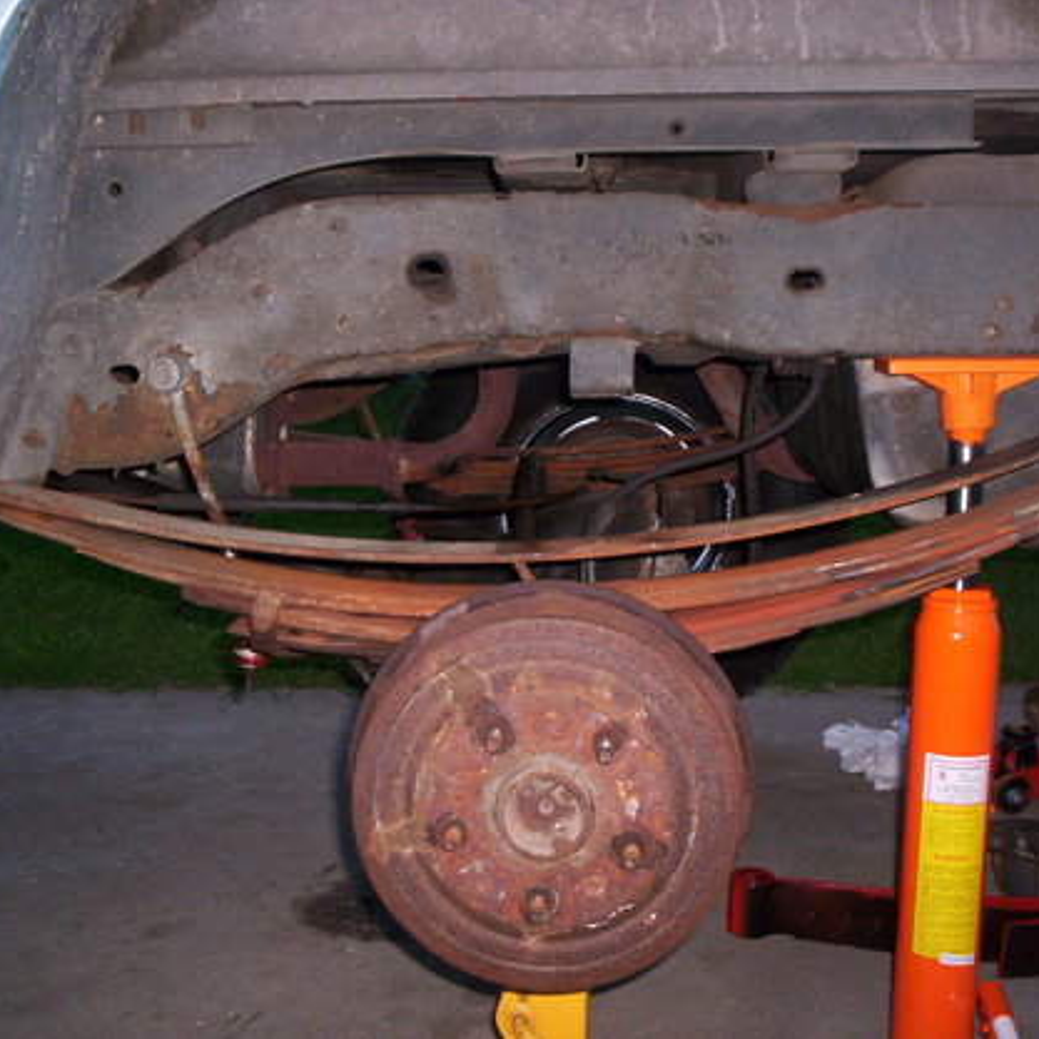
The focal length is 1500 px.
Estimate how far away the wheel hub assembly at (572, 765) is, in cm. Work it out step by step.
Edge pixels: (548, 583), (548, 995)
Actual size: about 32.0 cm
Size in pixels = 995 - 583 = 412 px
Distance = focal length * actual size / size in pixels = 1500 * 32.0 / 412 = 116.5 cm
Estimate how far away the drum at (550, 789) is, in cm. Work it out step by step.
Edge pixels: (550, 582), (550, 993)
Actual size: about 32.0 cm
Size in pixels = 993 - 582 = 411 px
Distance = focal length * actual size / size in pixels = 1500 * 32.0 / 411 = 116.8 cm
